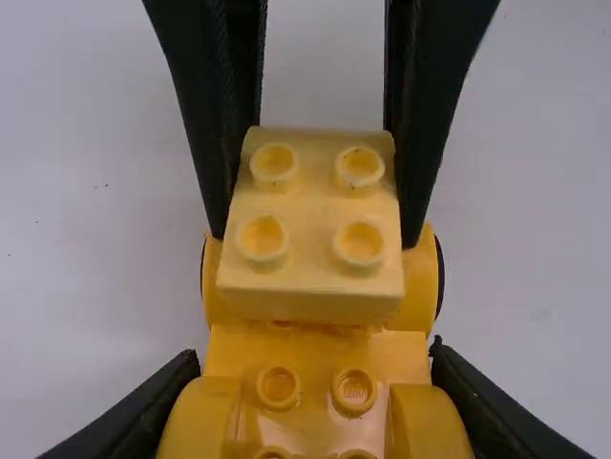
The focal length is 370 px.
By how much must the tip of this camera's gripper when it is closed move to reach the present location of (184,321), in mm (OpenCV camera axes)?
(-39, -8, 16)

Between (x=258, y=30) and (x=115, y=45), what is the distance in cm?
14.1

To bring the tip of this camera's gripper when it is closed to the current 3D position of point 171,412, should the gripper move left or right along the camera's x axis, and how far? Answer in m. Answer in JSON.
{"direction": "left", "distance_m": 0.025}

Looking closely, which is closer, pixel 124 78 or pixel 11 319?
pixel 11 319

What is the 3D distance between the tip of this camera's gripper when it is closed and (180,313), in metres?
0.045

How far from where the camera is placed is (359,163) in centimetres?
7.8

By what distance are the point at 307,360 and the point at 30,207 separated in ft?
0.396

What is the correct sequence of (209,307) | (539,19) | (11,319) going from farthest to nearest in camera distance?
(539,19) → (11,319) → (209,307)

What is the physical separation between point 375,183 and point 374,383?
0.041 meters

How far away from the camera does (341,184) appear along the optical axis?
75 mm

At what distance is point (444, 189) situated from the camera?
14.1cm

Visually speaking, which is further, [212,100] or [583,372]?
[583,372]

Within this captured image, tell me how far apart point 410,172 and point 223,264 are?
38mm

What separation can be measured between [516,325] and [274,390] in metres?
0.077

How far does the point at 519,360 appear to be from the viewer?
0.105 meters

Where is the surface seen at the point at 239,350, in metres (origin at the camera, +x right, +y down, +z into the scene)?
(-0.016, 0.026, 0.081)

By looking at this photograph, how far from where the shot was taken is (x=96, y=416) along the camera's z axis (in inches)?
3.78

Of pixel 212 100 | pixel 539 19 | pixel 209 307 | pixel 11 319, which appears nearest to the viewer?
pixel 212 100

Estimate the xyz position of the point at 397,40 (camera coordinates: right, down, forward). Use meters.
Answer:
(0.021, -0.047, 0.091)

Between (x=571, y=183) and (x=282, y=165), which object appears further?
(x=571, y=183)

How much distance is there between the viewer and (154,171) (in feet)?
0.473

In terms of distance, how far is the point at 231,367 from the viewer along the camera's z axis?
0.261ft

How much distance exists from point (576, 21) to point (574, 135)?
0.345 feet

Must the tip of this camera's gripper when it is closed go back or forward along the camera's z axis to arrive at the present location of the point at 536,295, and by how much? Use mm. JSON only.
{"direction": "forward", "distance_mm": 22}

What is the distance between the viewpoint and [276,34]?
0.202 meters

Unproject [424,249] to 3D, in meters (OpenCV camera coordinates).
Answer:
(0.026, 0.004, 0.087)

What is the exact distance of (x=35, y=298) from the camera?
0.114 m
